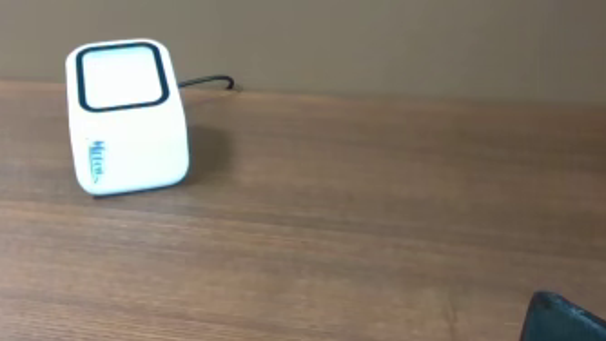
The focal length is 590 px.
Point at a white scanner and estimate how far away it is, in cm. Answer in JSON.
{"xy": [127, 122], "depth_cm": 46.3}
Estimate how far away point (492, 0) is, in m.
0.575
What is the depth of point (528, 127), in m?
0.566
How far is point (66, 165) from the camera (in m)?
0.520
